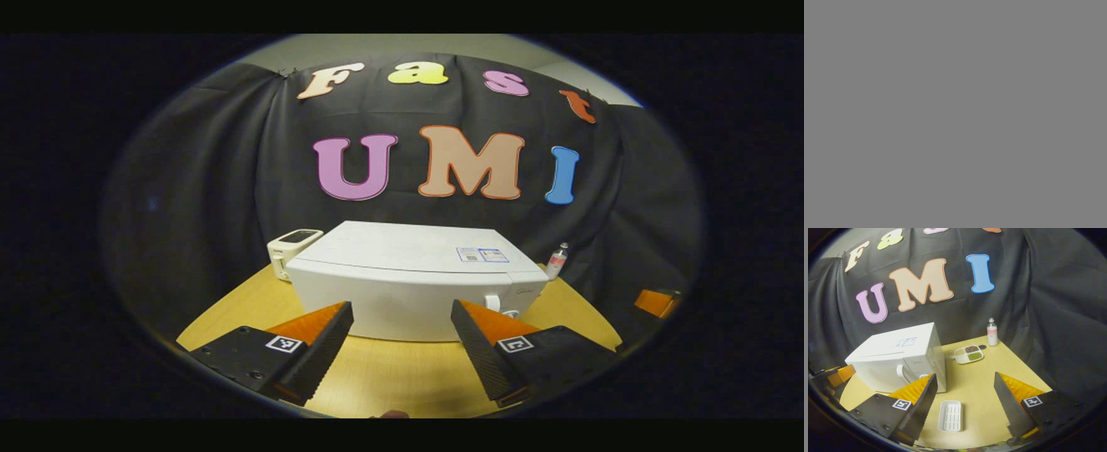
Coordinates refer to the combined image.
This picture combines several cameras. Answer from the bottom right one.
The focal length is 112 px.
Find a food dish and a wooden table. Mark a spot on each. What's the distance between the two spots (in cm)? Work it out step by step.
Food dish: pixel (968, 354), depth ~ 60.2 cm
Wooden table: pixel (977, 381), depth ~ 41.6 cm
Offset in the image plane ~ 9.9 cm
Depth offset = 60.2 - 41.6 = 18.6 cm
Straight-line distance = sqrt(offset in the image plane**2 + depth offset**2) = sqrt(9.9**2 + 18.6**2) = 21.1 cm
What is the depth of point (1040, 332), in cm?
70.0
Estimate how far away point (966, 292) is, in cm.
64.6
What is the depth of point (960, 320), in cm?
71.4
